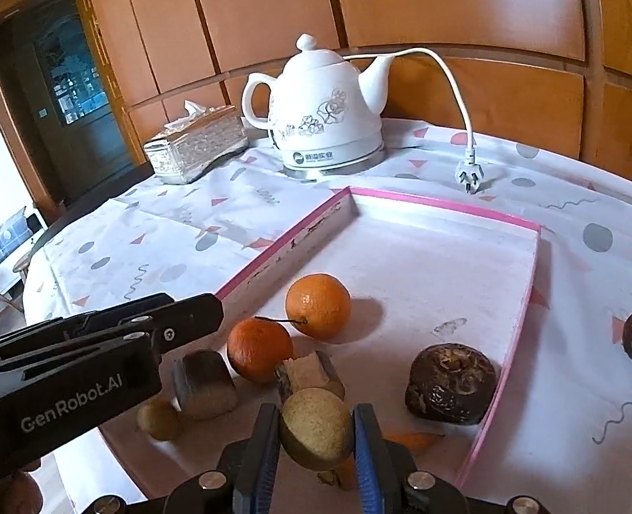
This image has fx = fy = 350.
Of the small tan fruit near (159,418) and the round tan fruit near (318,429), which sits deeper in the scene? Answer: The small tan fruit
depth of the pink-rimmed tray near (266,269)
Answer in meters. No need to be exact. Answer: 0.27 m
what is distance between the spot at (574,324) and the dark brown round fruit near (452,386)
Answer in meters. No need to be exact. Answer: 0.13 m
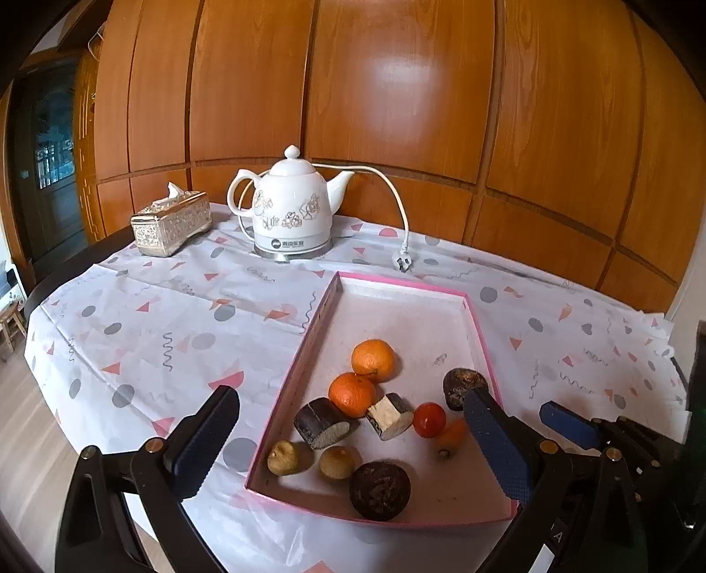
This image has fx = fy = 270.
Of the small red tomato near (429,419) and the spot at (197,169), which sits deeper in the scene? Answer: The spot at (197,169)
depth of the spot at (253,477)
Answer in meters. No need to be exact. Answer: 0.14 m
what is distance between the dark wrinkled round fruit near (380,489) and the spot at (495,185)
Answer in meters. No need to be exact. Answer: 0.54 m
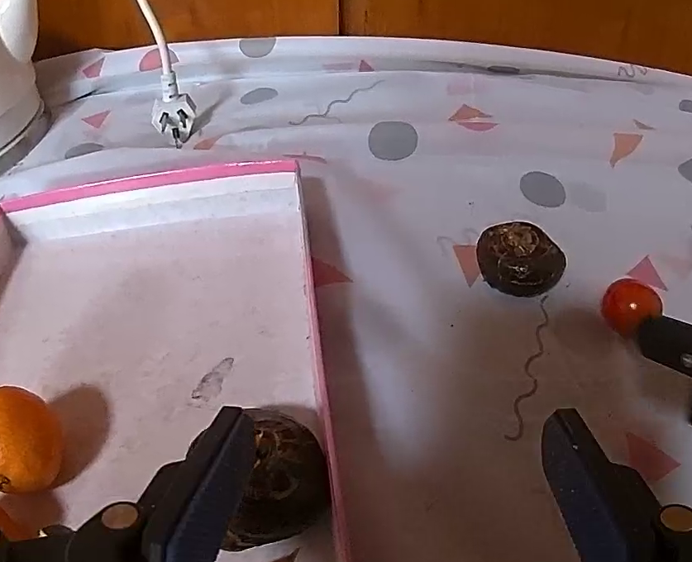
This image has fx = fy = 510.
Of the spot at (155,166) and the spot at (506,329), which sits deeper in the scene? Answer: The spot at (155,166)
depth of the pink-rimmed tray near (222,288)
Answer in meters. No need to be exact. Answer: 0.23 m
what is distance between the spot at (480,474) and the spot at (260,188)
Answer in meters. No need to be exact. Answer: 0.18 m
